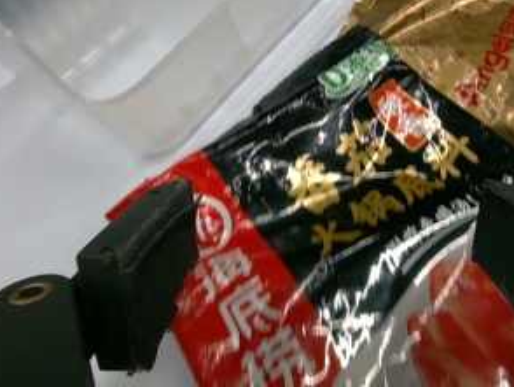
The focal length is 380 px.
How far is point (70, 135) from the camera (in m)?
0.238
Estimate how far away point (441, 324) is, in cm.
11.4
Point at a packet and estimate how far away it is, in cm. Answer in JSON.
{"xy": [336, 182], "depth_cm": 15.7}
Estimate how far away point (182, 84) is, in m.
0.191
